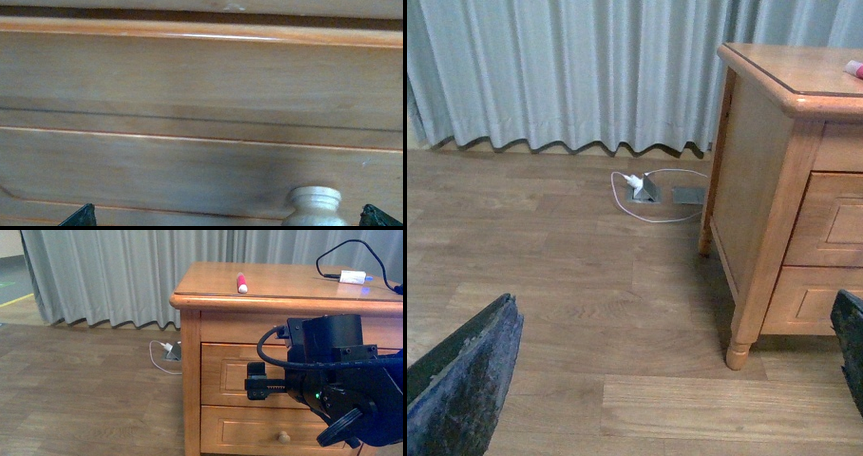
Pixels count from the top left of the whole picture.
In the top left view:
Input: I need the offset from my fingertips to the knob seen at (315, 218) along my own left/right, up/down and forward/back axes.
(A) 3.3 centimeters to the right, 0.8 centimeters down, 0.6 centimeters forward (B) 3.3 centimeters to the left, 0.8 centimeters down, 0.6 centimeters forward
Output: (A)
